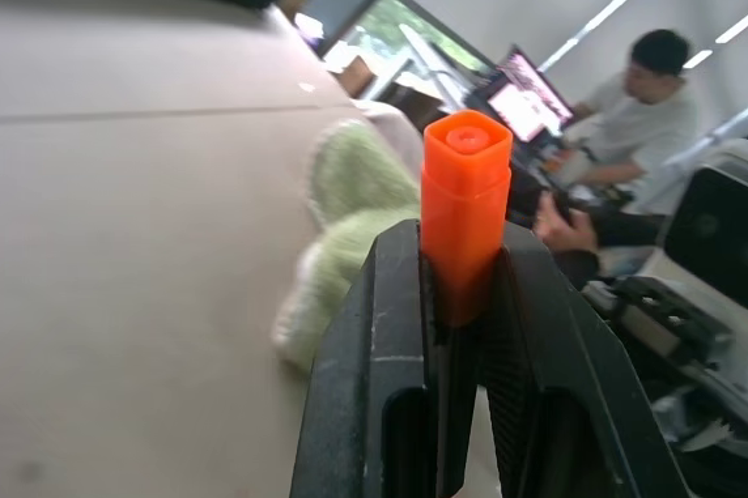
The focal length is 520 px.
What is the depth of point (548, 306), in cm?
6.9
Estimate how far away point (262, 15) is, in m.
0.606
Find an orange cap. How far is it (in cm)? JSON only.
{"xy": [467, 173], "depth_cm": 7.0}
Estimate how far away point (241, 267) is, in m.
0.297
